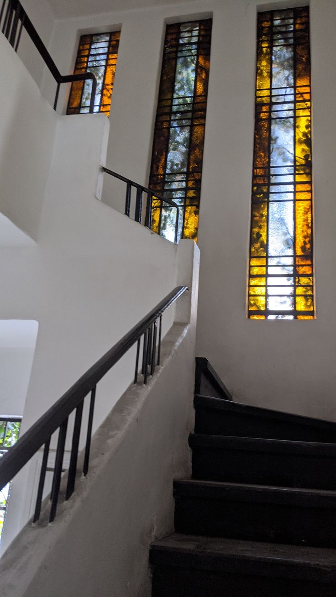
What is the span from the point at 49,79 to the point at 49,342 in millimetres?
4080

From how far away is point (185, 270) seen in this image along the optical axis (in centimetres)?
335

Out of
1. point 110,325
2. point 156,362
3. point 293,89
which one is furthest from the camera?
point 293,89

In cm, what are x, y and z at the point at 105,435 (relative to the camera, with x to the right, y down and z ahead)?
(-22, 49, 170)

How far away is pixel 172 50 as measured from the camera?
6293mm

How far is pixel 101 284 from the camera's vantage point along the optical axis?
380 centimetres

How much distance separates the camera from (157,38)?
20.5 ft

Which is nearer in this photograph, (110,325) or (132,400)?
(132,400)

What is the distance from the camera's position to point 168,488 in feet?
7.25

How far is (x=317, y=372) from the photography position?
452 cm

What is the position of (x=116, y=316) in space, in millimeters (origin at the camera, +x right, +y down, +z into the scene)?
(-401, 143, 3723)

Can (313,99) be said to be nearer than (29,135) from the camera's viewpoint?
No

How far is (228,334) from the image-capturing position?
4840 mm

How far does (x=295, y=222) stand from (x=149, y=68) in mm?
2838

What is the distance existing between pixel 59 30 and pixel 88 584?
23.2 ft

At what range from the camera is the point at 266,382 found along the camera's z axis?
183 inches

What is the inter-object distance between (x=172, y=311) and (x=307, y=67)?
156 inches

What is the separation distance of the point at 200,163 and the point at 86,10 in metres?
2.94

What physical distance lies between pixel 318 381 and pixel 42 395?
2.52 metres

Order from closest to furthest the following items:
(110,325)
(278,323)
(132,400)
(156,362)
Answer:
(132,400) → (156,362) → (110,325) → (278,323)

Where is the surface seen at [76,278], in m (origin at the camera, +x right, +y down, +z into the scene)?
(-0.73, -0.16, 3.84)

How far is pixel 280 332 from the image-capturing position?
15.5ft
